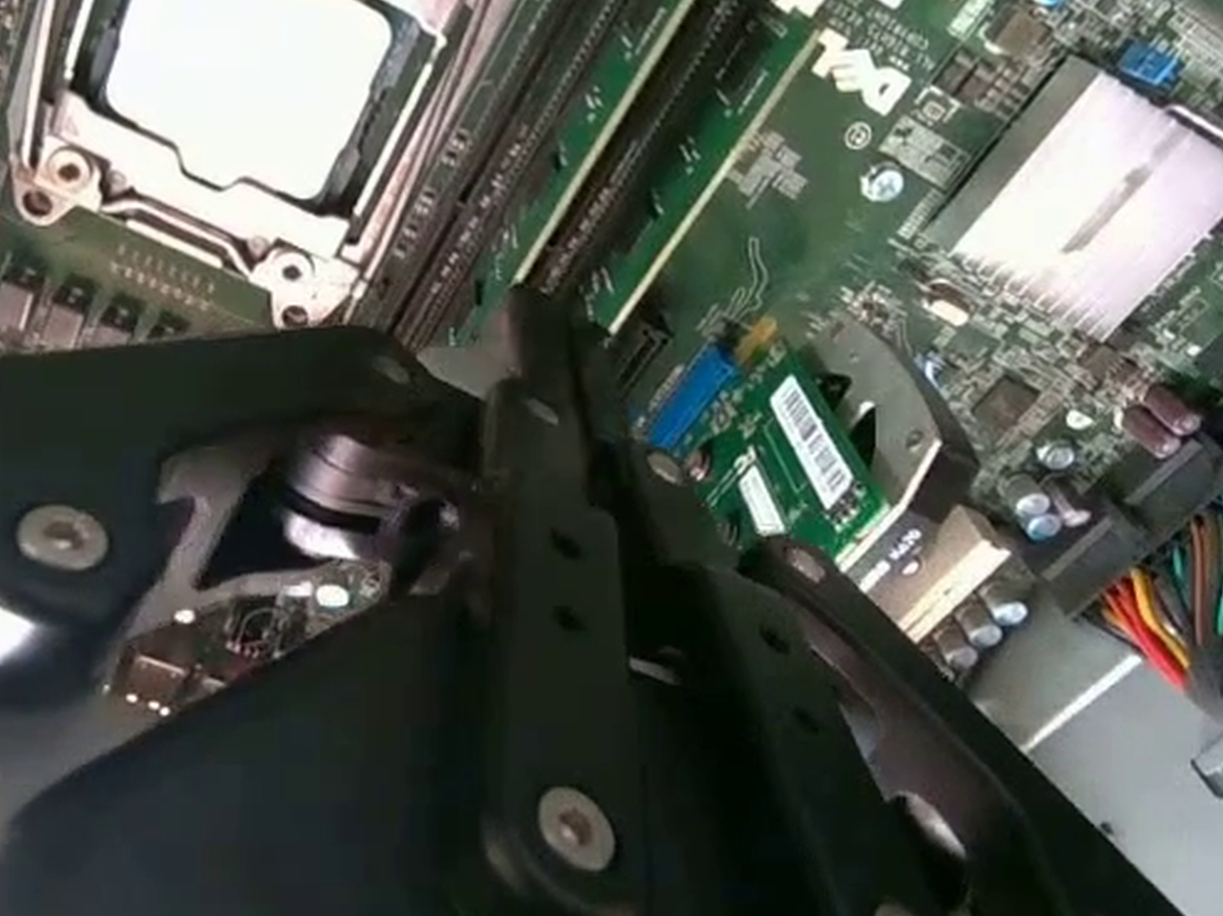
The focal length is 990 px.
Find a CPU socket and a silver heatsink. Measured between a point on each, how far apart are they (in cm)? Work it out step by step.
CPU socket: at (271, 16), depth: about 17.3 cm
Silver heatsink: at (1100, 194), depth: about 18.7 cm
Difference across the image: about 15.9 cm
Depth difference = 18.7 - 17.3 = 1.4 cm
Straight-line distance = sqrt(difference across the image^2 + depth difference^2) = sqrt(15.9^2 + 1.4^2) = 16.0 cm
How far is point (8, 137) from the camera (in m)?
0.191
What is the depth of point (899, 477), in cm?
15.6
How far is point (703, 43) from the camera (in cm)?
17.9
